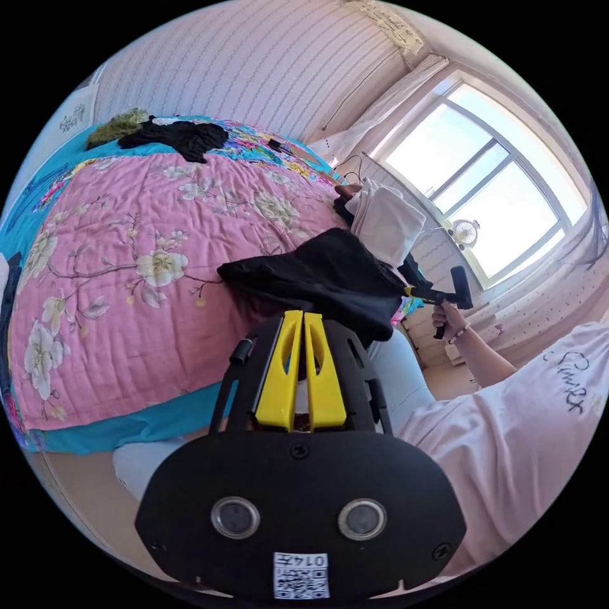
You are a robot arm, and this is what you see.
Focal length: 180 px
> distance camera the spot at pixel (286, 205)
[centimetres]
71.5
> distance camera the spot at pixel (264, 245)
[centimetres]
52.7
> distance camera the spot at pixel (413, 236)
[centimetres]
84.9
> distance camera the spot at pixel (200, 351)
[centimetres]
30.4
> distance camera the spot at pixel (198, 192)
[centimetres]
47.6
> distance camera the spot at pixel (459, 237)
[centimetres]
147.7
